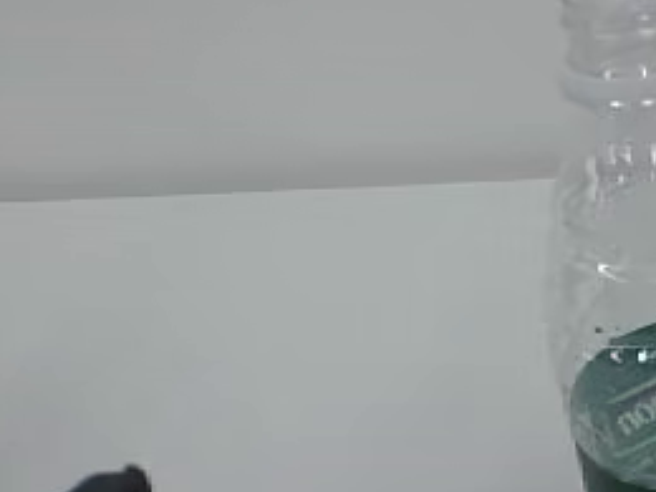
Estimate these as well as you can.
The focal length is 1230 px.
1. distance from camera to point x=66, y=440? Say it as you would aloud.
Four hundred fifty-four millimetres.
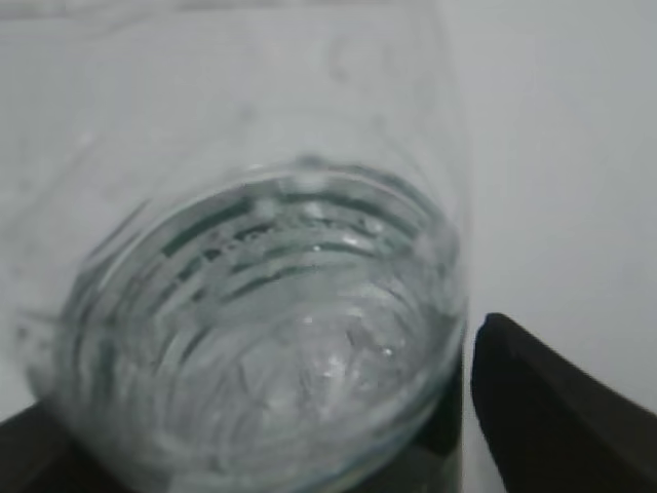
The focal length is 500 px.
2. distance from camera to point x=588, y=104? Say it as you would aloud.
Two hundred fifty-eight millimetres.
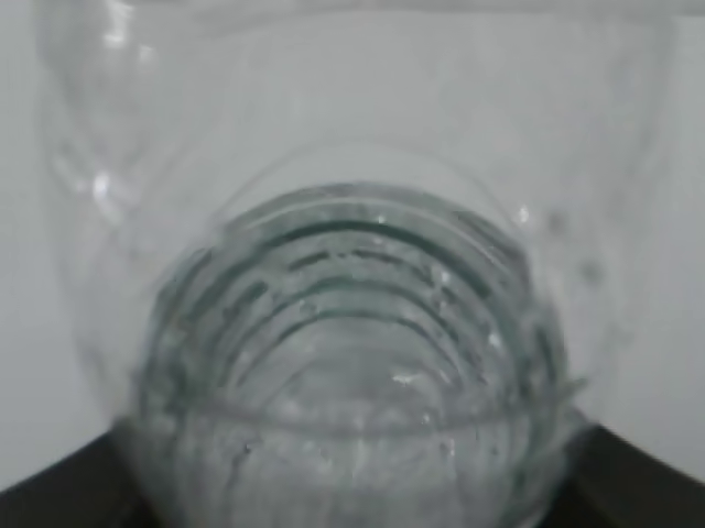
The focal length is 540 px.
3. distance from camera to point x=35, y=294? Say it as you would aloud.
Two hundred fifteen millimetres.
